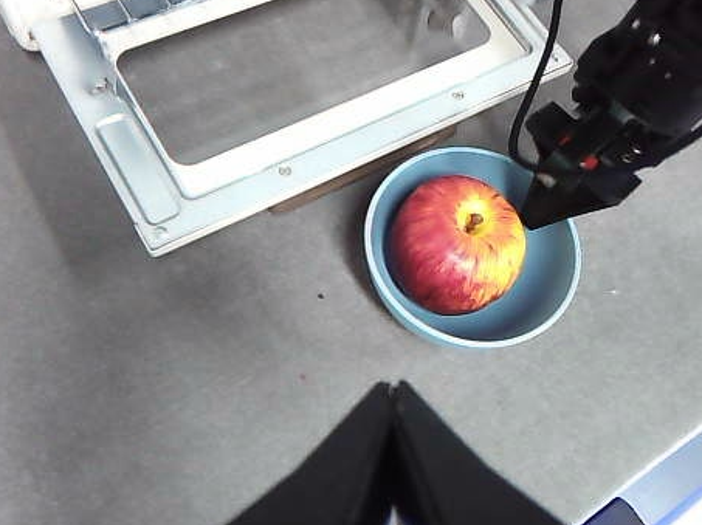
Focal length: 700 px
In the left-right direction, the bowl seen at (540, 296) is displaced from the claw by eighty-two millimetres right.
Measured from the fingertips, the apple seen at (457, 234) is two hundred forty-nine millimetres away.
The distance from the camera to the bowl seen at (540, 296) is three hundred ninety-two millimetres.
